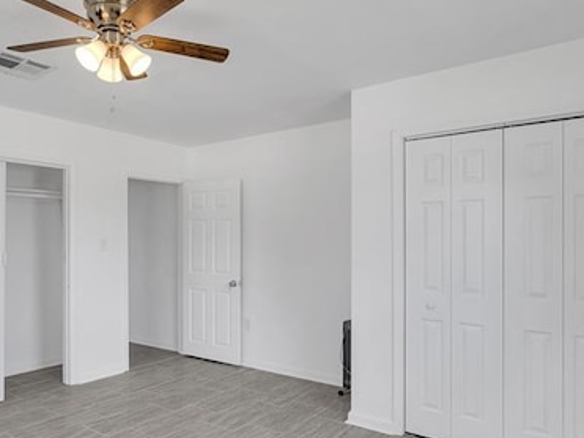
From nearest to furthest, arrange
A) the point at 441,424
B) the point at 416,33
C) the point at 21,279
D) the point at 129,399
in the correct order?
the point at 416,33, the point at 441,424, the point at 129,399, the point at 21,279

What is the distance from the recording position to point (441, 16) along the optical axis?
2.54 meters

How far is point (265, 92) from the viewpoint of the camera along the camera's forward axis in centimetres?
366

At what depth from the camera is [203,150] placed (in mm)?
5604

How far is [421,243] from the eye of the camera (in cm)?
335

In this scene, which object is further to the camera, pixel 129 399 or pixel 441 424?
pixel 129 399

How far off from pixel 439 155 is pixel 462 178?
22cm

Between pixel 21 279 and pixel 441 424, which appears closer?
pixel 441 424

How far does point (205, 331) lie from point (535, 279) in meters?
3.59

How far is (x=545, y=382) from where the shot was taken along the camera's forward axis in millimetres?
2901

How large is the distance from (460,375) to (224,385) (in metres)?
2.26

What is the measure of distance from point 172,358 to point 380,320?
301cm

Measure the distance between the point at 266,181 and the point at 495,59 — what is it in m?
2.59

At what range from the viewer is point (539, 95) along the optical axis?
298 centimetres

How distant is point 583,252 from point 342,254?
6.99ft

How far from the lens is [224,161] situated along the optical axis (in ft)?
17.7

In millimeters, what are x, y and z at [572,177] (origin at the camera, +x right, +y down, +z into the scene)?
(1622, -236, 2885)

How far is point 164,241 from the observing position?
19.8ft

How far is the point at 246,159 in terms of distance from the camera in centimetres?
524

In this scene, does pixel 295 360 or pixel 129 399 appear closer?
pixel 129 399

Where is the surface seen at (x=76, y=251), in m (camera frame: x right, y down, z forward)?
(-2.13, 0.32, 4.33)

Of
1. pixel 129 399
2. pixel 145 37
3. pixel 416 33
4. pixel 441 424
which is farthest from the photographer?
pixel 129 399

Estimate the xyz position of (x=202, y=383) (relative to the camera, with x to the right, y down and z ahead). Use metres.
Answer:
(-0.90, 1.64, 4.44)
